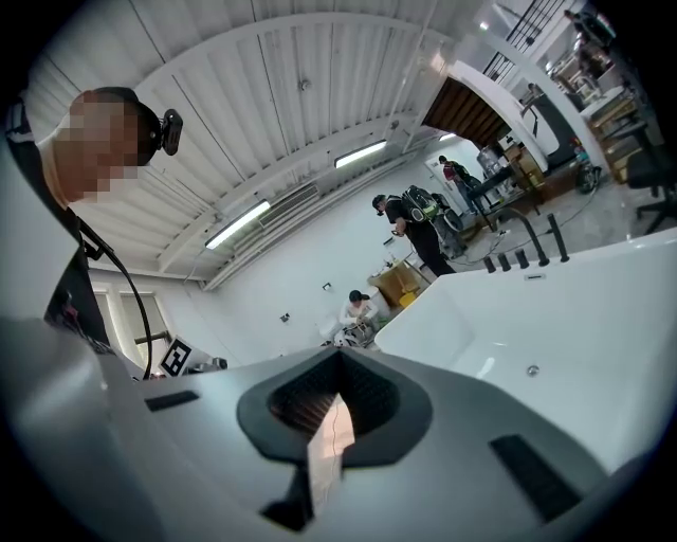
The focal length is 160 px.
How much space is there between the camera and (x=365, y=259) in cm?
341.3

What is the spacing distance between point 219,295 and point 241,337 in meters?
0.992

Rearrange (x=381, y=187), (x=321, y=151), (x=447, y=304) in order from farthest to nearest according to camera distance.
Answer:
(x=381, y=187), (x=321, y=151), (x=447, y=304)

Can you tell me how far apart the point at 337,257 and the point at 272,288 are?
59.61 inches

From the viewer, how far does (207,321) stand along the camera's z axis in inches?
89.37

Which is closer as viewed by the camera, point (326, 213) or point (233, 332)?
point (233, 332)

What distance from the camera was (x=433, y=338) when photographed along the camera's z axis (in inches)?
35.93

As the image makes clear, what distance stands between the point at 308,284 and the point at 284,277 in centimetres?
52.6

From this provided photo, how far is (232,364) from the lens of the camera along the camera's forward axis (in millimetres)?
2191

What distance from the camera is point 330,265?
10.981ft

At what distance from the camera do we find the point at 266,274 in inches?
125.82

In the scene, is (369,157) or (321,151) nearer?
(321,151)

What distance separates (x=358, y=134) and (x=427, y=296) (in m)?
2.486

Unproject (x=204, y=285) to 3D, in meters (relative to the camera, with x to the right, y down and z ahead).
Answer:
(-2.587, 0.367, 2.564)

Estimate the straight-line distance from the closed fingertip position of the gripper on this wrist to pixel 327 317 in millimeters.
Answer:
3117

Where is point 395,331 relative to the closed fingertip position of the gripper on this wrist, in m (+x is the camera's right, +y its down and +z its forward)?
(0.374, 0.374, 0.866)

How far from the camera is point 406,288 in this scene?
2.164 meters

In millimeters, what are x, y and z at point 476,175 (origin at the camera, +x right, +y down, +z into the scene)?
(4307, -2851, 3694)

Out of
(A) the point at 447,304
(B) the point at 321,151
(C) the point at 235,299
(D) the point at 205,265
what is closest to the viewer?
(A) the point at 447,304

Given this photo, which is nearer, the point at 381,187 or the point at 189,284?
the point at 189,284

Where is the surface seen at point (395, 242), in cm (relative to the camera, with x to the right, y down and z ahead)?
(127.5, -53.0, 350.6)

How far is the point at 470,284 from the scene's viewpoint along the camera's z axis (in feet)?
2.577

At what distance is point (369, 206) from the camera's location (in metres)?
3.589

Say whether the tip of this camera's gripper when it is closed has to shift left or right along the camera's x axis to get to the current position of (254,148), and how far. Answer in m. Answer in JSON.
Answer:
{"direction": "left", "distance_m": 0.974}

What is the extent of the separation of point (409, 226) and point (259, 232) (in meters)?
2.582

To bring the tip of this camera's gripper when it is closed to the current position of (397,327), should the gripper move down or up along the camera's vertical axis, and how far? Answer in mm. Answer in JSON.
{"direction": "down", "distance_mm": 350}

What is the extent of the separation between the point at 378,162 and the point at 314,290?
10.954ft
